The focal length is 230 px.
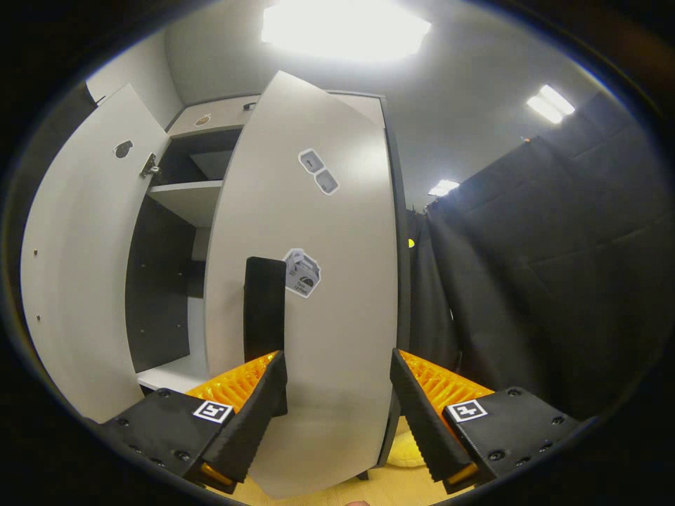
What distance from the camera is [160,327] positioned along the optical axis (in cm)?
40.1

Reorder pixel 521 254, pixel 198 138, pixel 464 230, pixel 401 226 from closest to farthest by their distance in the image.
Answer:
pixel 401 226, pixel 198 138, pixel 521 254, pixel 464 230

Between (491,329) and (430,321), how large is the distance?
13.54 inches

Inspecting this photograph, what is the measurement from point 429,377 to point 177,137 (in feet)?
2.134

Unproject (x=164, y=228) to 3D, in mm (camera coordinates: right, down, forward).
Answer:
(-437, -73, 440)

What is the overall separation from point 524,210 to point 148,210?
4.209ft

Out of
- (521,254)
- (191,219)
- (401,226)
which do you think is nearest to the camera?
(401,226)

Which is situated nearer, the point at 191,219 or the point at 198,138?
the point at 198,138

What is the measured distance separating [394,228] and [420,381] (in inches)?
10.58

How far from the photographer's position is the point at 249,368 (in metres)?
0.119

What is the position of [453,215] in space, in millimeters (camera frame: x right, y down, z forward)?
(682, -255, 1186)

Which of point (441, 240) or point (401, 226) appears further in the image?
point (441, 240)

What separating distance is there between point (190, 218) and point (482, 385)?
1.386m

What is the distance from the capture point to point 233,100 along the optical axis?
405mm

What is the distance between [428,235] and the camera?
4.414 ft

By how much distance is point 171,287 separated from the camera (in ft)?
1.545

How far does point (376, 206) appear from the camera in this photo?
0.325 metres

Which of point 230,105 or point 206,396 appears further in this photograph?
point 230,105

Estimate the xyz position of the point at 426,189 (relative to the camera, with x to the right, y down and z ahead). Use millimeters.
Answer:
(661, -540, 1522)

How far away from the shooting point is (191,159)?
0.481 m

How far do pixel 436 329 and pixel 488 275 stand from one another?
1.371ft

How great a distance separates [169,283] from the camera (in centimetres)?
46.4

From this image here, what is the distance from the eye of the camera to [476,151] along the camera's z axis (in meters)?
1.236
